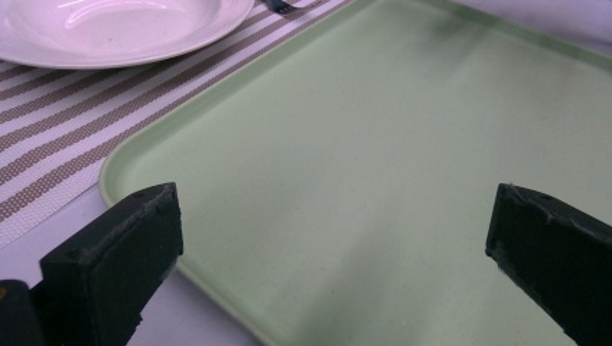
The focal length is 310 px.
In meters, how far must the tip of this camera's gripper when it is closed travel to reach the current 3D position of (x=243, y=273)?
0.069

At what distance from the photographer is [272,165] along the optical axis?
0.636ft

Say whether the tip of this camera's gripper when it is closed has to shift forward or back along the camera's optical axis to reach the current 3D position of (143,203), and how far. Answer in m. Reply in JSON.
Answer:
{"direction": "back", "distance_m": 0.039}

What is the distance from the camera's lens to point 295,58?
26.4 cm

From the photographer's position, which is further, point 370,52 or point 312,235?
point 370,52

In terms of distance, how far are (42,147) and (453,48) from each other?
1.113 ft

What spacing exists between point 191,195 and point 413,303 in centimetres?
12.9

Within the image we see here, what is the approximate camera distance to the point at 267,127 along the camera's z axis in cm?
21.3

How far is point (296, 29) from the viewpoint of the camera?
301mm

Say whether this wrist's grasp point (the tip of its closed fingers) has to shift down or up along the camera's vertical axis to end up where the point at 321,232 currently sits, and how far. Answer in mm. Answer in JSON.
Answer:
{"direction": "down", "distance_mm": 25}

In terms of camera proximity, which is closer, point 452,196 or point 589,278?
point 589,278

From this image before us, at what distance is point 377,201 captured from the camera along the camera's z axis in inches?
7.27

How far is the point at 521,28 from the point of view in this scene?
319 mm

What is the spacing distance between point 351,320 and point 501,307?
7.6cm

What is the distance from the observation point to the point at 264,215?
0.172 meters

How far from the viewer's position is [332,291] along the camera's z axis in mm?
150

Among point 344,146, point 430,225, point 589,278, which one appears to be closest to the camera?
point 589,278

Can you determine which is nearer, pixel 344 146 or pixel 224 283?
pixel 224 283

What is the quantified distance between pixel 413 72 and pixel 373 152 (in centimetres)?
10.6

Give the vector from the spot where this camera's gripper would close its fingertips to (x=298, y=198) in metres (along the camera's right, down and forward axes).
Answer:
(-0.014, 0.007, 0.067)

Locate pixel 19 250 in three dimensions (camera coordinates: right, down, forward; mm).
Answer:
(-139, 37, 150)

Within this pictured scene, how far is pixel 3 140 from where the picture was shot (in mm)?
189

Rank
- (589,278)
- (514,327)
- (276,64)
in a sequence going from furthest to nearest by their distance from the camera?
1. (276,64)
2. (514,327)
3. (589,278)

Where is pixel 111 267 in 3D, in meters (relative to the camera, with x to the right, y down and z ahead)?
(-0.038, 0.018, 0.060)

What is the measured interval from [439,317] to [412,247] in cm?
3.6

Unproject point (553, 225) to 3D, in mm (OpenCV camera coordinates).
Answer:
(54, 11, 68)

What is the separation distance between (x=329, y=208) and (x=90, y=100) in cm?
18.3
